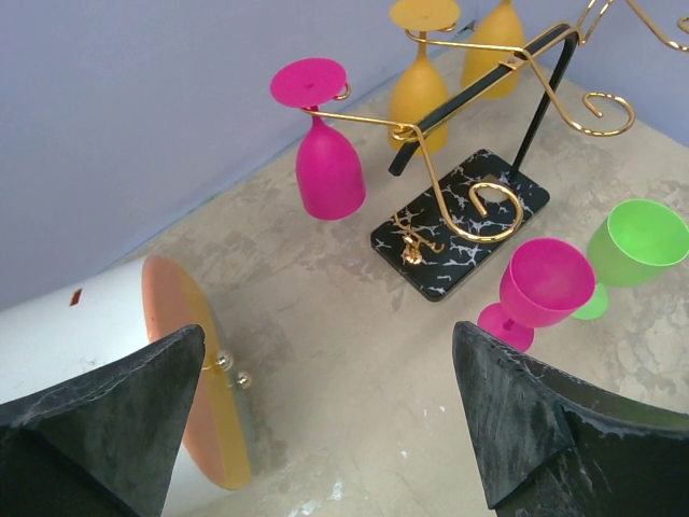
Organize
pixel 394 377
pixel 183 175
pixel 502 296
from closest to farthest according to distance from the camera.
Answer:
1. pixel 502 296
2. pixel 394 377
3. pixel 183 175

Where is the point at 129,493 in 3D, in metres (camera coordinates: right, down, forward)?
(-0.052, 0.054, 0.097)

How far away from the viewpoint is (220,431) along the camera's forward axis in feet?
1.17

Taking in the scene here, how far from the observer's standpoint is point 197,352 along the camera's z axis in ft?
0.47

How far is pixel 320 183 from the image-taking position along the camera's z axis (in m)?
0.47

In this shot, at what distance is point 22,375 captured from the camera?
11.78 inches

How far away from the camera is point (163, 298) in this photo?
348mm

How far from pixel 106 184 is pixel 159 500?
0.56 meters

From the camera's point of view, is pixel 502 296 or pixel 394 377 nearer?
pixel 502 296

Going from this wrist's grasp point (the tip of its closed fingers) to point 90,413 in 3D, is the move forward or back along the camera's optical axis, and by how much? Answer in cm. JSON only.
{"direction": "back", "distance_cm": 6.6}

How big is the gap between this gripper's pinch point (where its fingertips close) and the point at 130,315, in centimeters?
23.0

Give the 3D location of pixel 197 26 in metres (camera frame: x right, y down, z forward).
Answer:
(-0.189, -0.293, 0.515)

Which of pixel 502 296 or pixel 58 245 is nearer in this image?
pixel 502 296

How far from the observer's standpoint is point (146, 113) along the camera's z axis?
1.771ft

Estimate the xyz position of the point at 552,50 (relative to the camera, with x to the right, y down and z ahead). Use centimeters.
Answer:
(39.5, -41.3, 80.6)

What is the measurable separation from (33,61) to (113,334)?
1.050 feet

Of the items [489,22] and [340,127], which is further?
[340,127]

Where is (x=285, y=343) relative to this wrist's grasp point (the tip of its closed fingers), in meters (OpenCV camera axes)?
(-0.078, 0.084, 0.417)

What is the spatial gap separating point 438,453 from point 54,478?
0.49 meters

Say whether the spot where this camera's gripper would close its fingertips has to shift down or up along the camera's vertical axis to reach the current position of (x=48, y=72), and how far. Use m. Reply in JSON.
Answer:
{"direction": "up", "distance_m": 0.225}

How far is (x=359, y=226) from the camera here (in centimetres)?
65.0

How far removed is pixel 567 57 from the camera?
1.559 ft

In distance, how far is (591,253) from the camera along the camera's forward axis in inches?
18.97

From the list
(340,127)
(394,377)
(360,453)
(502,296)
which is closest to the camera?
(502,296)

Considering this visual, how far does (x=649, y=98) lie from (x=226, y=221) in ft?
2.50

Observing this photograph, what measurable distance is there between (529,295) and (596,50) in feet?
1.81

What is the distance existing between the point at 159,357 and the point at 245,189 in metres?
0.61
